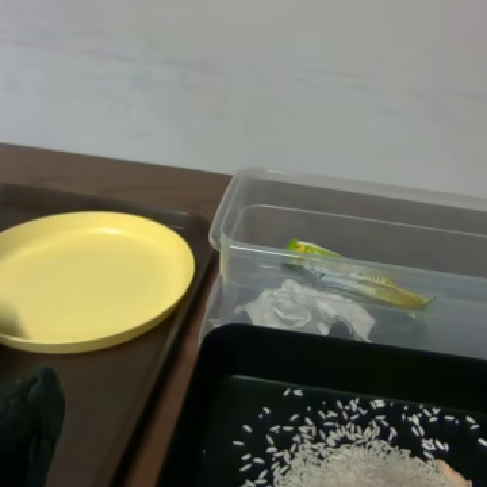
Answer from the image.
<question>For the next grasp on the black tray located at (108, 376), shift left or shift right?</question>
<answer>left</answer>
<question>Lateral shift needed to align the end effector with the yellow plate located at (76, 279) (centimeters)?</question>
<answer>left 16.8</answer>
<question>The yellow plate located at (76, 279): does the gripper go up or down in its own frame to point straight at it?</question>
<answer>down</answer>
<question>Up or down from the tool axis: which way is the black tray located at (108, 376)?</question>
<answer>down</answer>
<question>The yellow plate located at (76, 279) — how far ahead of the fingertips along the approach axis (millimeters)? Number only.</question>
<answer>257</answer>
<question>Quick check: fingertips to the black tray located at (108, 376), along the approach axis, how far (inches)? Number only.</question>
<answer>6.3</answer>
